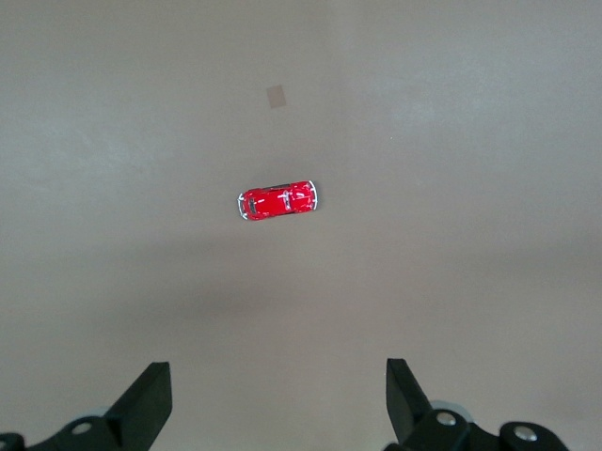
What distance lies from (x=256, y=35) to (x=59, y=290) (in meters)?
0.506

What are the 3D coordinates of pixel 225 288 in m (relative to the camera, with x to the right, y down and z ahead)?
(-0.125, 0.095, 0.581)

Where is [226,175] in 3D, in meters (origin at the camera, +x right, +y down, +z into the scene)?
(-0.117, -0.082, 0.548)

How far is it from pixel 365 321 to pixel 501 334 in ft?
0.719

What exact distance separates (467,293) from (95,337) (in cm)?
61.1

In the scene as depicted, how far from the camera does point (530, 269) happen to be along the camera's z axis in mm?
556

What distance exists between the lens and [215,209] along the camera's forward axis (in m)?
0.558

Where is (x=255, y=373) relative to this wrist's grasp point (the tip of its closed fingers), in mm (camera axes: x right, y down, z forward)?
(-71, 178, 442)

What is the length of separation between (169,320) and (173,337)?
0.099 ft

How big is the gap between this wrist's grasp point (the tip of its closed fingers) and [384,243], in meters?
0.418

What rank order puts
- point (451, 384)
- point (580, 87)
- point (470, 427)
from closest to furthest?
point (470, 427)
point (580, 87)
point (451, 384)

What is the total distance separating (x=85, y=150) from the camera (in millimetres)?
547

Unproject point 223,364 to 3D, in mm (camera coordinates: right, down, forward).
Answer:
(-134, 224, 605)

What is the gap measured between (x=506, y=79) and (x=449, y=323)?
1.220 feet

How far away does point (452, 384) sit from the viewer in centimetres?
59.8

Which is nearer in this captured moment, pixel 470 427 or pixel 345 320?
pixel 470 427

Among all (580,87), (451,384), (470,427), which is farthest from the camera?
(451,384)

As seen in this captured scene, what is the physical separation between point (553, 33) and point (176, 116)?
21.23 inches

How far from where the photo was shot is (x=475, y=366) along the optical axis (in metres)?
0.590

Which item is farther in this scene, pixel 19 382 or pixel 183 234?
pixel 19 382

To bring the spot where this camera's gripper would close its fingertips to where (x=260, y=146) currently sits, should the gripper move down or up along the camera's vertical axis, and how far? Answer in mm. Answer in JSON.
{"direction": "up", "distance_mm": 186}

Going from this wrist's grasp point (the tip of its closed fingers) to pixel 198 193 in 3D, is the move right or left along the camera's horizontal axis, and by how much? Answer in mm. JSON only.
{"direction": "left", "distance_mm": 149}

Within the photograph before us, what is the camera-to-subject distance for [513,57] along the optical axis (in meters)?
0.502

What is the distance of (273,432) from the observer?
62.6 centimetres

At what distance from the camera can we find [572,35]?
49.4 centimetres

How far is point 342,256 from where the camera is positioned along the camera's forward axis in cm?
56.4
